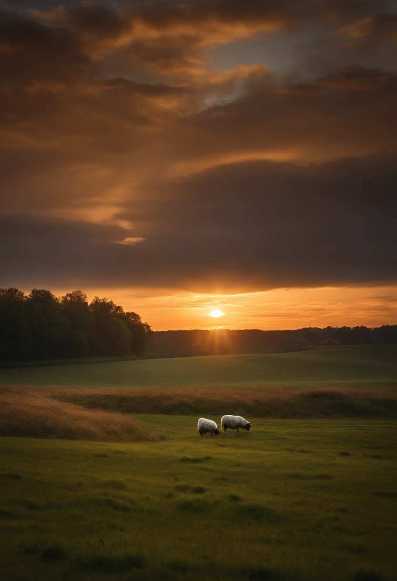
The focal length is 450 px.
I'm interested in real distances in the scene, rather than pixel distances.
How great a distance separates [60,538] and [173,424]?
82.9ft

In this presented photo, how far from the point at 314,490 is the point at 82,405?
30.7 meters

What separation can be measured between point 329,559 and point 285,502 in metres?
4.53

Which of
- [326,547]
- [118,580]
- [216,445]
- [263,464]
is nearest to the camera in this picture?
[118,580]

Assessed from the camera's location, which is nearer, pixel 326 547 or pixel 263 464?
pixel 326 547

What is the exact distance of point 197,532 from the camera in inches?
524

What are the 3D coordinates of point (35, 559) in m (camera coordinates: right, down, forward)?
(-4.02, 6.62, 11.16)

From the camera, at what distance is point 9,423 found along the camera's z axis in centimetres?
2902

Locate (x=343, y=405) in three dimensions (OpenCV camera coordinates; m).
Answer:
(15.12, 11.99, 47.19)

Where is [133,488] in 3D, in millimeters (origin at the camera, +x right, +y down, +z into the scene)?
(-2496, 7561, 17375)

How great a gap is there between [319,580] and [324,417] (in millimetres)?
35674

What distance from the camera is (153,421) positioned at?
38.3 m

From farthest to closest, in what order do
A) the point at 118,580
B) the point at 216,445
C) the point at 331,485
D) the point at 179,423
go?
the point at 179,423
the point at 216,445
the point at 331,485
the point at 118,580

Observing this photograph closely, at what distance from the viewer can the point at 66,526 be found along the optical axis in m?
13.3

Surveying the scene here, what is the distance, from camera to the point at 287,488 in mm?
18000

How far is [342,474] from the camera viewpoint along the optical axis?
20.2 m

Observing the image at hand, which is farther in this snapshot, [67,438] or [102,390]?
[102,390]

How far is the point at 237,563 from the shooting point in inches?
437

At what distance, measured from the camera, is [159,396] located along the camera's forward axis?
4809cm

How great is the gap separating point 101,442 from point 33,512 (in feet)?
45.6

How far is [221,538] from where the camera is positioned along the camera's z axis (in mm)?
12812

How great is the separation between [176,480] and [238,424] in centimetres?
1494
